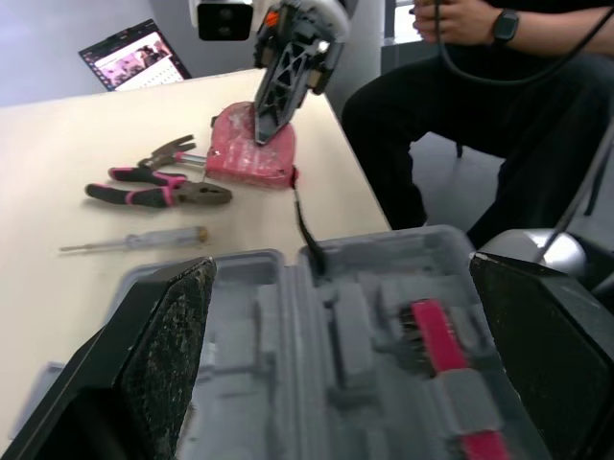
For the spot at pixel (363, 447) versus the spot at pixel (535, 359), the deeper object is the spot at pixel (363, 447).
The spot at pixel (522, 112) lies at roughly 0.759 metres from the camera.
Of the spot at pixel (538, 384) and the spot at pixel (123, 192), the more distant from the viewpoint is the spot at pixel (123, 192).
From the lens, the spot at pixel (471, 357) is about 0.202 metres away.
The distance from the camera to the spot at pixel (401, 126) is 0.908 metres.
Going straight from the spot at pixel (401, 126) to the spot at pixel (538, 384) covers 0.899 metres.
